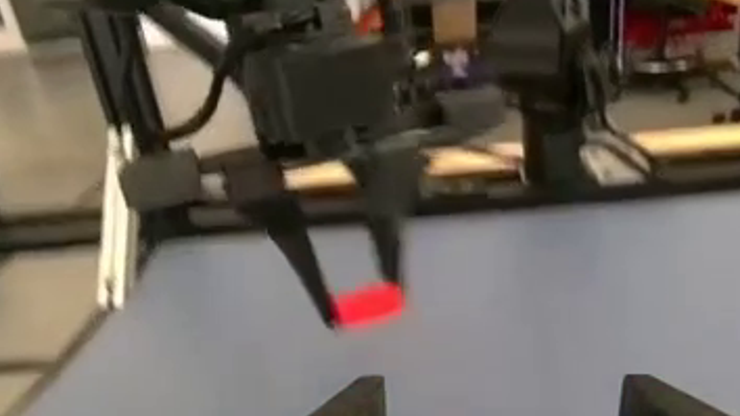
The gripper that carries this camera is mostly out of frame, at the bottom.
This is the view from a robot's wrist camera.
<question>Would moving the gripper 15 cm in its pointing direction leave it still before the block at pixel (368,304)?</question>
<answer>Yes.</answer>
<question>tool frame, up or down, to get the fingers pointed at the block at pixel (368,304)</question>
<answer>The gripper should go down.</answer>
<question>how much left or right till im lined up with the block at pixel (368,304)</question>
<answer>4.7 cm left, approximately.</answer>
